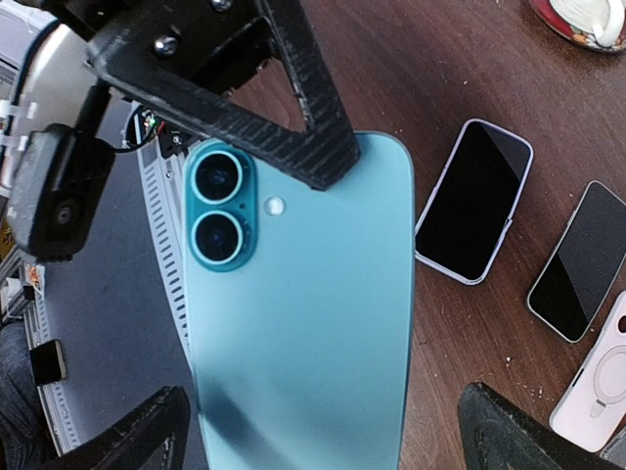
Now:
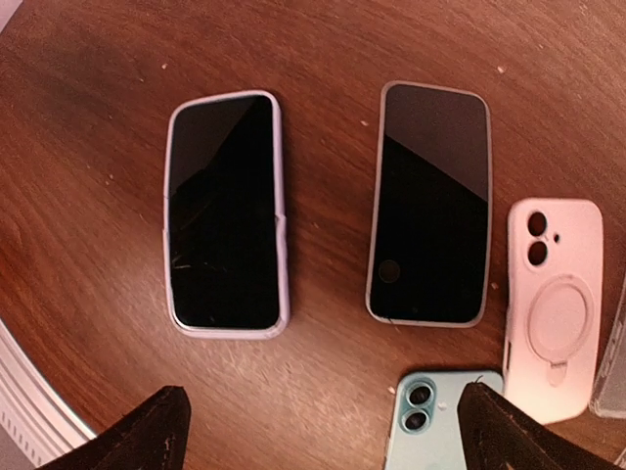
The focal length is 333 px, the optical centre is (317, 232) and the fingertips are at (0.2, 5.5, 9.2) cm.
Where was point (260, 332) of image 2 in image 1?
[464, 278]
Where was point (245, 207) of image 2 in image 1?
[492, 202]
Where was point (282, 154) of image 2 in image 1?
[524, 184]
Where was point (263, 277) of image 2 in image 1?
[483, 248]
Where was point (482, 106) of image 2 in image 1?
out of view
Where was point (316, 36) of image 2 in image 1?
[566, 125]
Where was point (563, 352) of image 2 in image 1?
[608, 398]
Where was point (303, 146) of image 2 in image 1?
[534, 188]
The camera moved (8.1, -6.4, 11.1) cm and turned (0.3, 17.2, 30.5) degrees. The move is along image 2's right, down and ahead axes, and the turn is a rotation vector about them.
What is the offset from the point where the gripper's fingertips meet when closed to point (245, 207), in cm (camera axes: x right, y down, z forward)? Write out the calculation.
Match in image 1: (492, 202)
Lens distortion: too large to triangulate
Depth by eye ≈ 19.0 cm
Right of the camera = (x - centre x) * depth / focal length = (245 - 317) * 19.0 / 333 = -4.1 cm
Down from the camera = (y - centre y) * depth / focal length = (207 - 232) * 19.0 / 333 = -1.4 cm
Offset = (right, down, depth) - fingertips = (-4.1, -1.4, 19.0) - (0.2, 5.5, 9.2) = (-4.3, -6.9, 9.8) cm
If I closed now, would that point be between the fingertips? no
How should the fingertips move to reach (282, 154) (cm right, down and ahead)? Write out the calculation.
Match in image 1: (524, 184)
Lens distortion: too large to triangulate
Depth by eye ≈ 19.3 cm
Right of the camera ≈ -2.1 cm
Down from the camera ≈ -4.7 cm
Offset = (right, down, depth) - fingertips = (-2.1, -4.7, 19.3) - (0.2, 5.5, 9.2) = (-2.3, -10.2, 10.1) cm
If I closed now, would that point be between the fingertips? no
